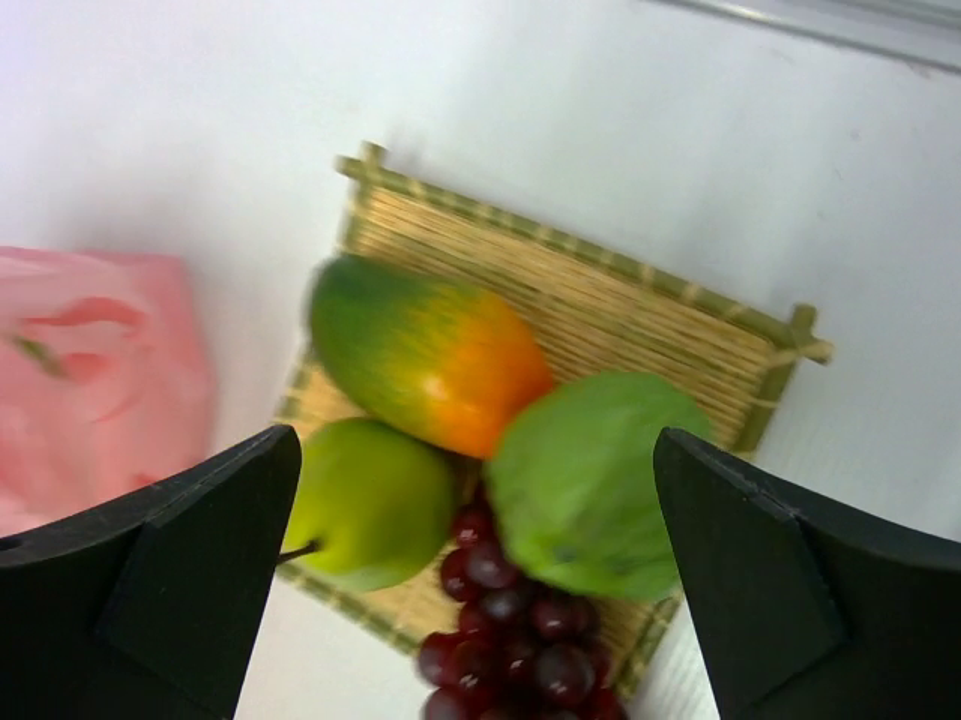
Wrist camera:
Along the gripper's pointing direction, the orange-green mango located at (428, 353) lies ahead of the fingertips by 6.3 cm.
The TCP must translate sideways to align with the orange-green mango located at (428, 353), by 1.8 cm left.
